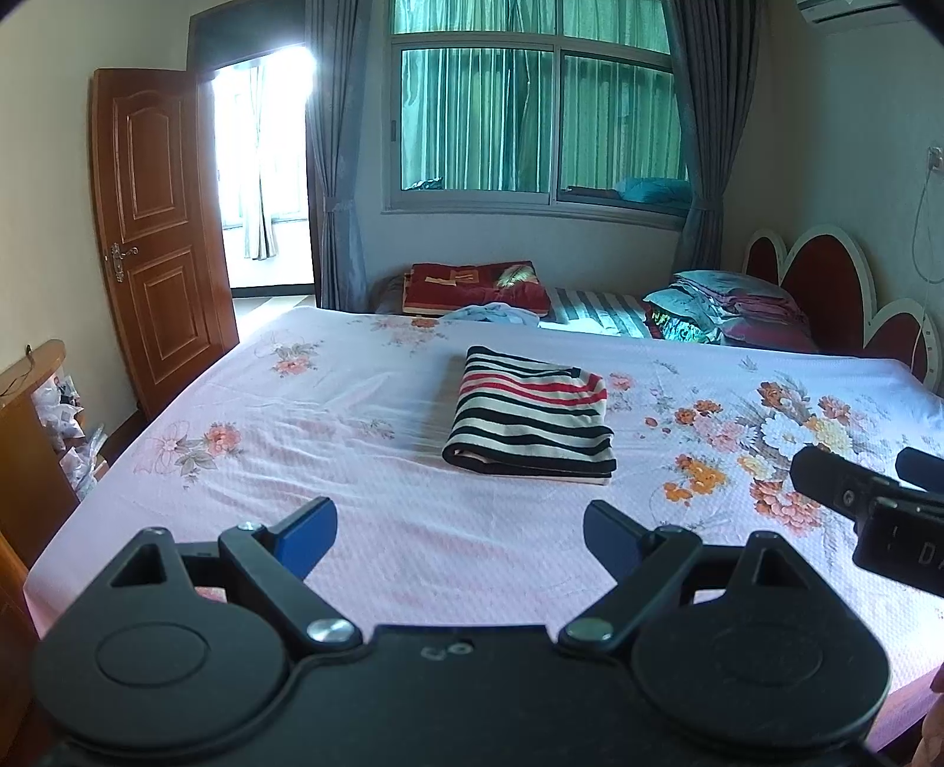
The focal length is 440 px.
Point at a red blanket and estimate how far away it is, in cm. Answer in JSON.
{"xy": [472, 286], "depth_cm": 193.6}
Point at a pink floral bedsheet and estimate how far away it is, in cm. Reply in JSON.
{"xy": [366, 448], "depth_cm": 58.5}
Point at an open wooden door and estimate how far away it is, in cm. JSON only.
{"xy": [156, 253], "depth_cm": 184.7}
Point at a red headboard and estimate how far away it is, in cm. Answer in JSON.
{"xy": [825, 294], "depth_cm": 137.0}
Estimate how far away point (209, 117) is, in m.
1.952
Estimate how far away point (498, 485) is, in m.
0.535
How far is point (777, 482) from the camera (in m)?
0.520
